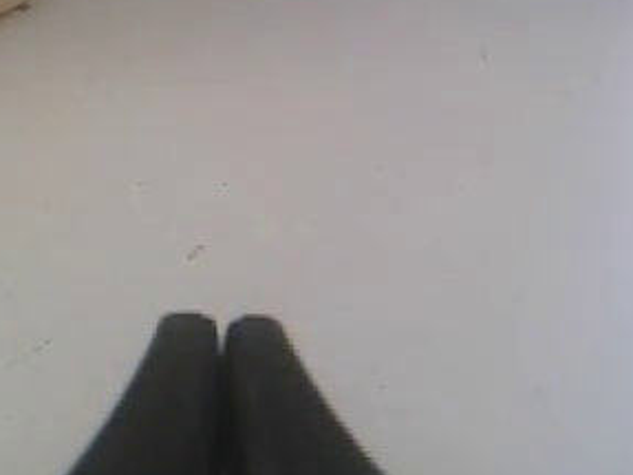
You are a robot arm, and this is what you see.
What depth does the camera see point x=435, y=226 at? Give it in m. Reply in plain English.
Answer: Relative to the camera, point x=435, y=226 sits at a depth of 0.385 m.
What is the true 3D distance from point x=254, y=396 to point x=14, y=361? Give it in m. Reply in plain English.
Answer: Measured point to point, point x=254, y=396 and point x=14, y=361 are 0.243 m apart.
What depth would a depth sensor at the camera report for point x=195, y=175? Give it in m. Reply in plain English.
Answer: From the lens, point x=195, y=175 is about 0.394 m away.
Quick one: depth of point x=25, y=111? Give it in m. Reply in plain English.
Answer: Seen from the camera, point x=25, y=111 lies at a depth of 0.414 m.
please estimate depth for point x=254, y=396
Give it in m. Reply in plain English.
Answer: In this image, the depth of point x=254, y=396 is roughly 0.102 m.
Estimate the camera's range to point x=14, y=361. Give it in m. Reply in plain English.
Answer: The camera sees point x=14, y=361 at a depth of 0.328 m.
Give the depth of point x=543, y=180 relative to the camera. Give it in m. Reply in plain English.
Answer: Along the camera's viewing axis, point x=543, y=180 is 0.408 m out.
